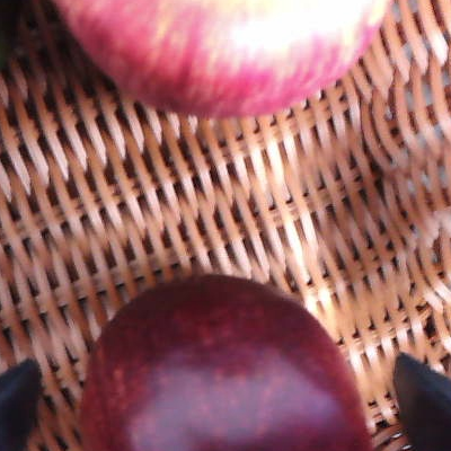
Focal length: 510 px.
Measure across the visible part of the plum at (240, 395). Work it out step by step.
Actual span ≈ 5.6 cm
Opposite edges: (82, 395), (359, 395)
Span in the image = 359 − 82 = 277 px
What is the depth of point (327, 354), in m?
0.102
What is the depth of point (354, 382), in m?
0.104
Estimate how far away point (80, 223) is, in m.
0.142
